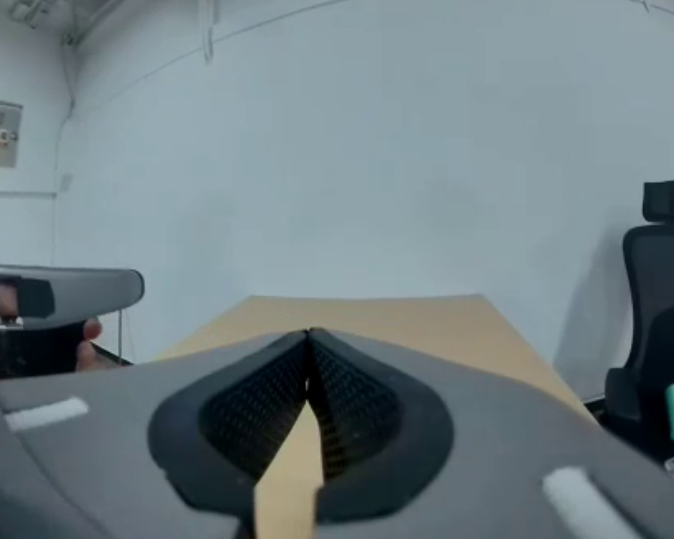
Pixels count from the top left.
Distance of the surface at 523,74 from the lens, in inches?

25 inches

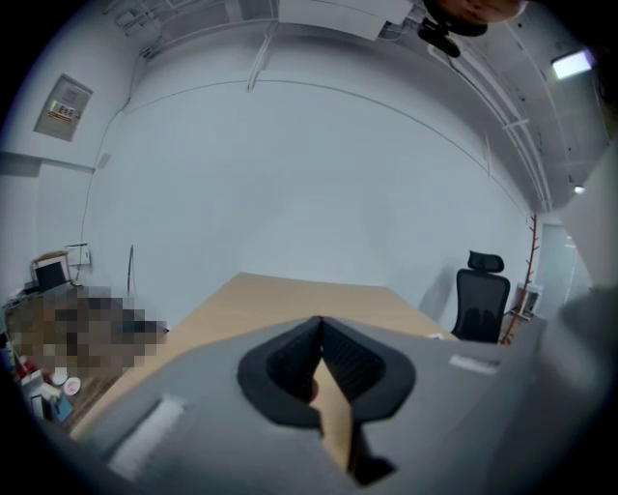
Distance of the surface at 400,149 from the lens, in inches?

31 inches

